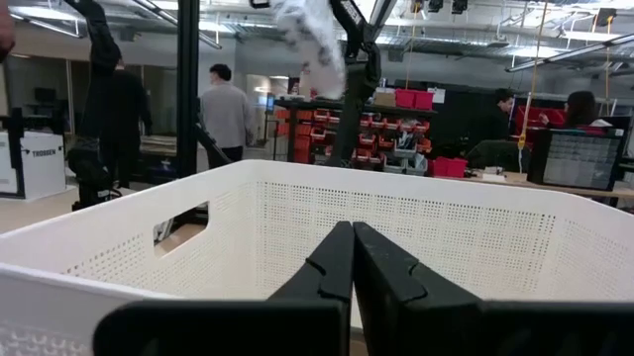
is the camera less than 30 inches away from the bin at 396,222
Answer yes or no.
Yes
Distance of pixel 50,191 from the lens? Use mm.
Looks like 2757 millimeters.
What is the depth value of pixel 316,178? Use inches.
I'd estimate 14.9 inches.
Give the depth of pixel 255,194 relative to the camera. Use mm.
The depth is 382 millimeters.
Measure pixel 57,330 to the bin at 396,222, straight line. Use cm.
Around 31.4 centimeters.
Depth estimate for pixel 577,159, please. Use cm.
Close to 219.7 centimeters.
